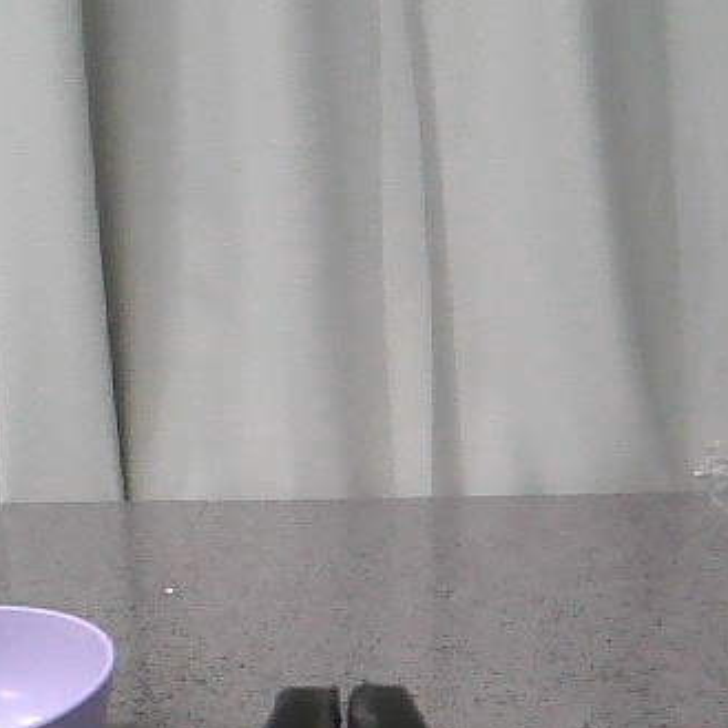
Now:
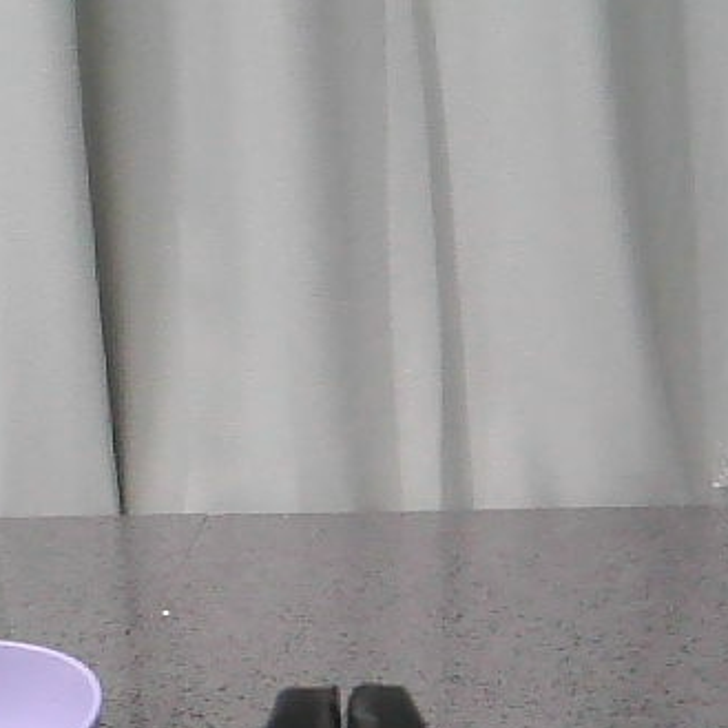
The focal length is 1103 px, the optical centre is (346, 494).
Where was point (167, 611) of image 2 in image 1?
[170, 589]
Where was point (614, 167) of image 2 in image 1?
[598, 167]
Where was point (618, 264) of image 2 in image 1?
[602, 260]
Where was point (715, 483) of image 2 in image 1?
[696, 471]
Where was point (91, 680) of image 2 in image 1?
[105, 640]
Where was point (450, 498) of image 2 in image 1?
[441, 486]
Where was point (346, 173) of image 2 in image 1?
[342, 172]
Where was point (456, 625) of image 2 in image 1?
[445, 601]
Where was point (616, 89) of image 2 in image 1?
[600, 93]
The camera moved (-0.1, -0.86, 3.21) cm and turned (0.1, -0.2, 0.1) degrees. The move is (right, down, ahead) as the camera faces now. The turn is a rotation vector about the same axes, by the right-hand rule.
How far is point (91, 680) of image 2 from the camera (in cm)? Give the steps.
In image 1: (105, 640)
Lens distortion: small
Without the rotation = (105, 640) rotated by (-0.1, 0.2, -0.1) degrees = (109, 642)
Shift in y = 642 − 680 = -38 px
Pixels from centre = 642 − 494 = 148 px
Depth = (focal length × move down − pixels from centre × move ahead) / shift = (1103 × (-0.86) − 148 × 3.21) / (-38) = (-948.58 − 475.08) / (-38) = -1423.66 / (-38) = 37.5 cm
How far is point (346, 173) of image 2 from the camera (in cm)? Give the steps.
In image 1: (342, 172)
Lens distortion: small
Without the rotation = (342, 172) rotated by (-0.1, 0.2, -0.1) degrees = (345, 174)
Shift in x = 345 − 346 = -1 px, too small to triangulate
Depth by eye ≈ 75.9 cm
